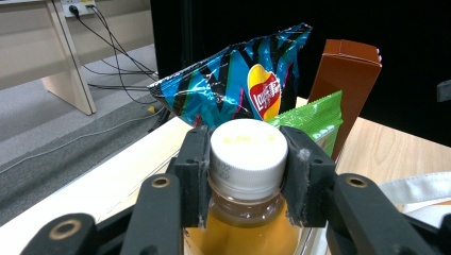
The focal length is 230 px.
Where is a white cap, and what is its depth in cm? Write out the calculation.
Position in the image: (249, 146)
Edges: (211, 158), (285, 160)
Size in the image = sqrt((285 - 211)^2 + (160 - 158)^2) = 74 px
True size: about 2.7 cm
Depth = focal length * true size / size in the image = 230 * 2.7 / 74 = 8.4 cm
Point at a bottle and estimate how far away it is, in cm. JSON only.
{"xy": [249, 228], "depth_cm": 8.7}
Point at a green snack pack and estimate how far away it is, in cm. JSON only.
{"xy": [315, 118], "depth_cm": 20.1}
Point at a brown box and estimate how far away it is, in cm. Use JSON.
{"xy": [350, 67], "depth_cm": 20.0}
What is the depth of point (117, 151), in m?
1.268
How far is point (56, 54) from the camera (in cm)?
122.4
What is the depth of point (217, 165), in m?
0.084
